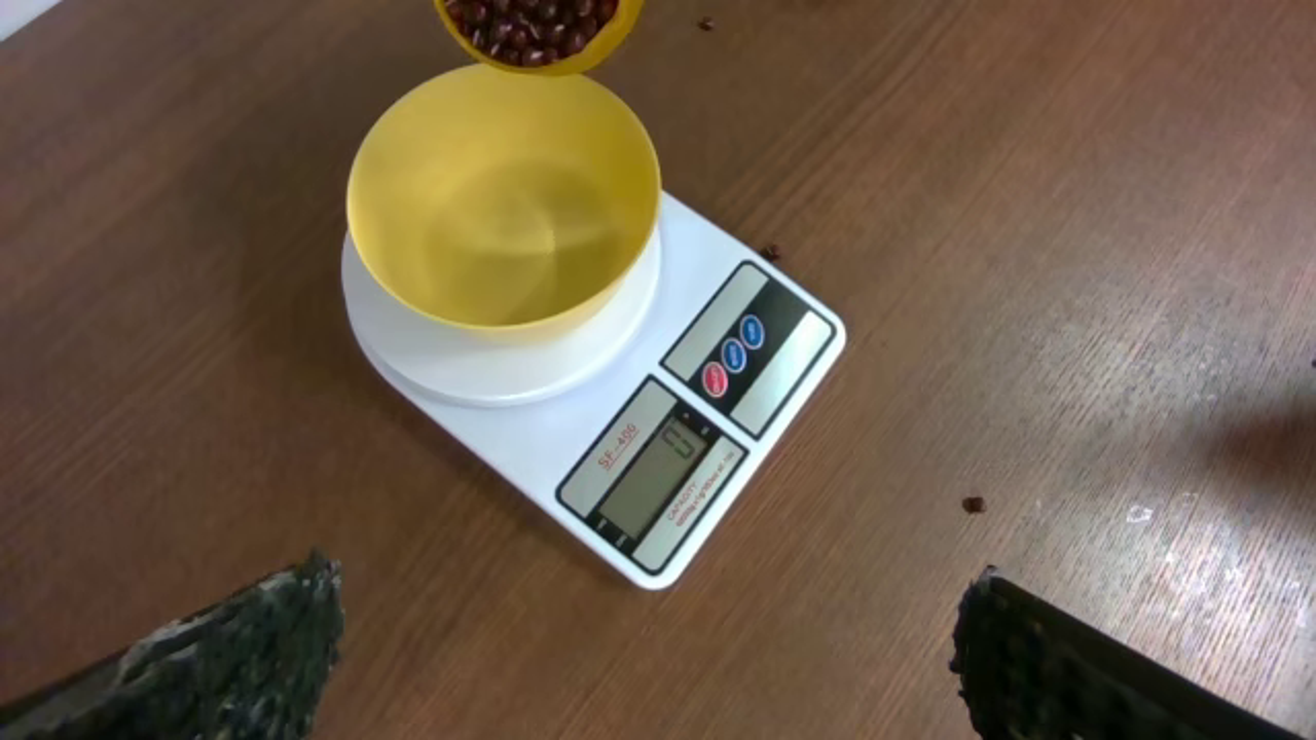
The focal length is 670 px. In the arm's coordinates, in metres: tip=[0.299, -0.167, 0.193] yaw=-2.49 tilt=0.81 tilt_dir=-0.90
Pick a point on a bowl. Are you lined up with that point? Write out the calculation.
Bowl: at (504, 186)
Spot straight below the gripper: (664, 612)
Error right in the picture ≈ -0.074 m
Error up in the picture ≈ 0.181 m
Picture right, in the arm's axes = (cos(yaw), sin(yaw)) = (cos(-2.49), sin(-2.49)) = (-0.795, -0.606)
Picture up, in the arm's axes = (-sin(yaw), cos(yaw)) = (0.606, -0.795)
Move = error right · picture right + error up · picture up = -0.074 · (-0.795, -0.606) + 0.181 · (0.606, -0.795) = (0.169, -0.099) m
Goal = tip + move = (0.299, -0.167) + (0.169, -0.099) = (0.468, -0.266) m
Distance to move = √(0.169² + (-0.099)²) = 0.196 m
Lined up (within 0.02 m)? 0.196 ≥ 0.02, so no
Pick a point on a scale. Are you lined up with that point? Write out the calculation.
Scale: at (628, 418)
Spot straight below the gripper: (664, 612)
Error right in the picture ≈ -0.016 m
Error up in the picture ≈ 0.079 m
Picture right, in the arm's axes = (cos(yaw), sin(yaw)) = (cos(-2.49), sin(-2.49)) = (-0.795, -0.606)
Picture up, in the arm's axes = (-sin(yaw), cos(yaw)) = (0.606, -0.795)
Move = error right · picture right + error up · picture up = -0.016 · (-0.795, -0.606) + 0.079 · (0.606, -0.795) = (0.061, -0.053) m
Goal = tip + move = (0.299, -0.167) + (0.061, -0.053) = (0.360, -0.220) m
Distance to move = √(0.061² + (-0.053)²) = 0.081 m
Lined up (within 0.02 m)? 0.081 ≥ 0.02, so no
